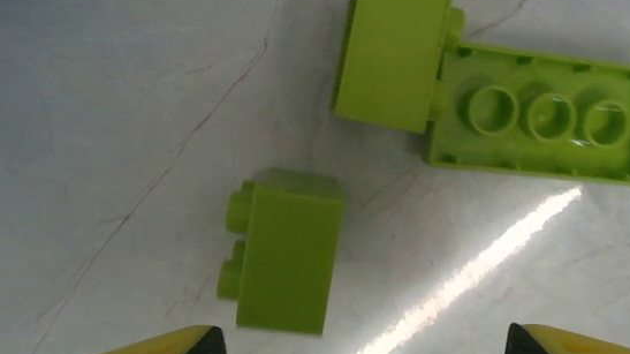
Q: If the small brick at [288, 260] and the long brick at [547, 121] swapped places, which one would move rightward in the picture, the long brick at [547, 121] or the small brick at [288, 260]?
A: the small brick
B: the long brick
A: A
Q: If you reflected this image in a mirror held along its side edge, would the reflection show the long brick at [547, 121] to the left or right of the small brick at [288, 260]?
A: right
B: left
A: B
